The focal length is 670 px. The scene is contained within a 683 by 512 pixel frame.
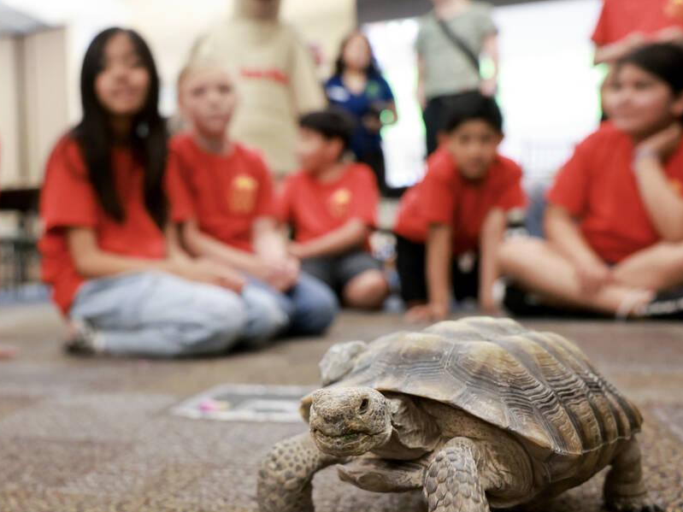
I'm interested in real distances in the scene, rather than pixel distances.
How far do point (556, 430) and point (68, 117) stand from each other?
7.71 meters

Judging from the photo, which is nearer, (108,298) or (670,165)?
(108,298)

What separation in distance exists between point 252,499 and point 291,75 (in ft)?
7.93

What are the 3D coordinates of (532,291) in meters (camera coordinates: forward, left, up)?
(2.61, -0.72, -0.14)

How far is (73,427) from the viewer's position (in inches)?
39.3

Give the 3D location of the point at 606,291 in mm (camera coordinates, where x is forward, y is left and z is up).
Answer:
(2372, -901, -124)

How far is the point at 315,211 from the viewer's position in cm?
303

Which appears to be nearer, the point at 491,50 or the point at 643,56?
the point at 643,56

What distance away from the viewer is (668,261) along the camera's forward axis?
2329 mm

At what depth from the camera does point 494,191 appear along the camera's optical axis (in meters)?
2.66

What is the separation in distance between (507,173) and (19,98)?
6.54 meters

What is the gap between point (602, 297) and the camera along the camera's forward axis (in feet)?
7.77

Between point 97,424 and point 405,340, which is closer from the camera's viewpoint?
point 405,340

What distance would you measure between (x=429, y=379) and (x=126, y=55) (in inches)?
59.2

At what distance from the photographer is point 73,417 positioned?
1063mm

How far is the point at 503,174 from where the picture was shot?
8.68 ft

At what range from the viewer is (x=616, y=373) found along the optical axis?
4.55 feet

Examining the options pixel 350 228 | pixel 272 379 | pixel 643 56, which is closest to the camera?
pixel 272 379

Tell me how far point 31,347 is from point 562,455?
1.83 metres

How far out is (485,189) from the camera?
2.66 metres

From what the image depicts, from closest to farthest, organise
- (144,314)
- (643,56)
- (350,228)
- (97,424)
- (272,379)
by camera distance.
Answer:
(97,424), (272,379), (144,314), (643,56), (350,228)

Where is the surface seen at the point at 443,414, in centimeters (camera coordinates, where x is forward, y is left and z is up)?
(54, -8, -13)

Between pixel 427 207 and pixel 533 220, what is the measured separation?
110 centimetres
